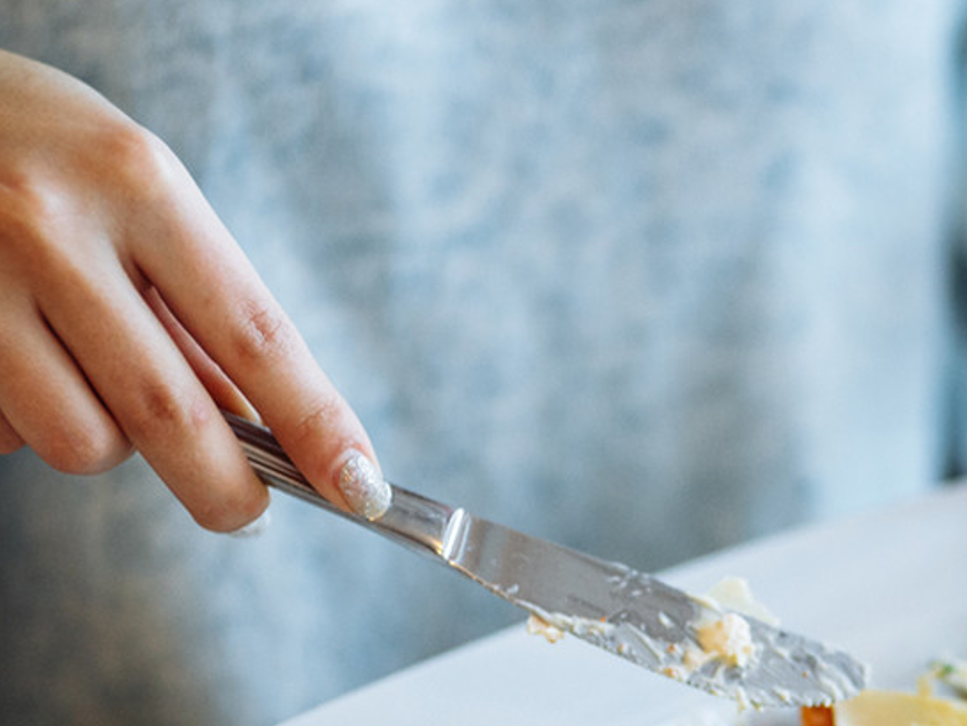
> Determine the physical width of the butter knife @ 595,594.
(A) 0.7 in (B) 1.3 in (C) 2.4 in
A
> From where this photo was taken, how far away is the butter knife @ 595,594?
(A) 18.4 in (B) 29.2 in
A
